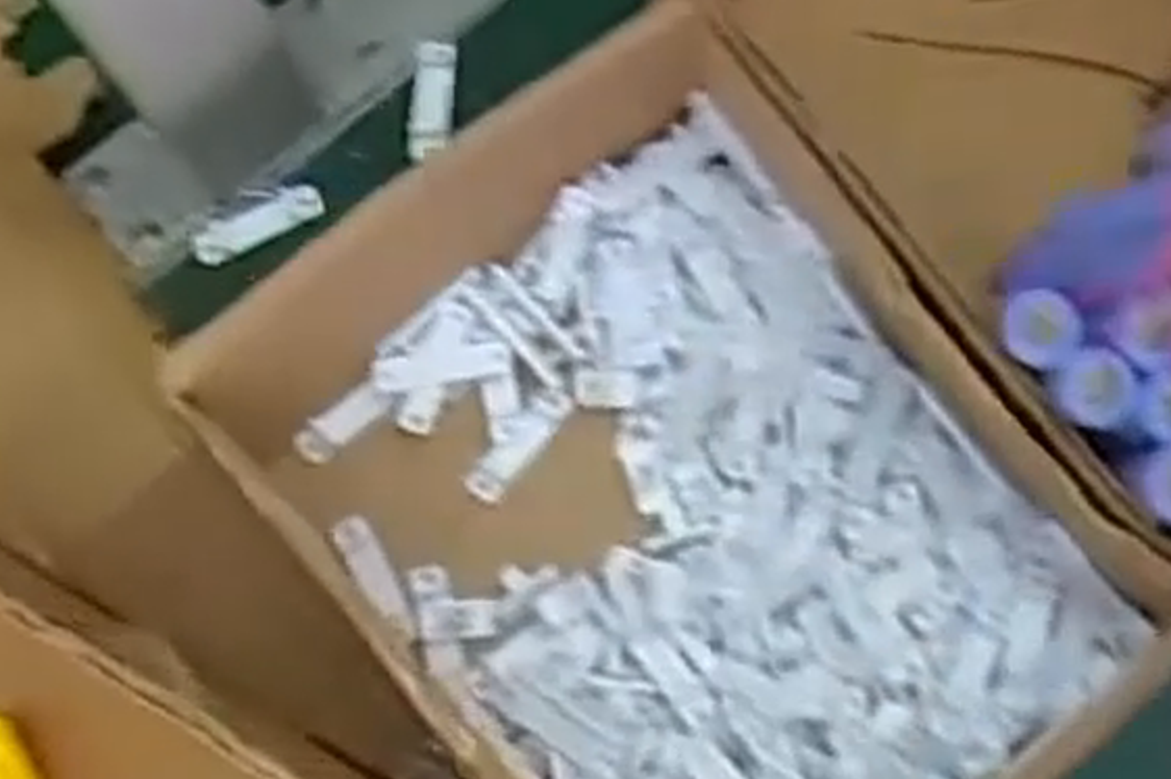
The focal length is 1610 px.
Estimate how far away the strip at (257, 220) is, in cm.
46.8
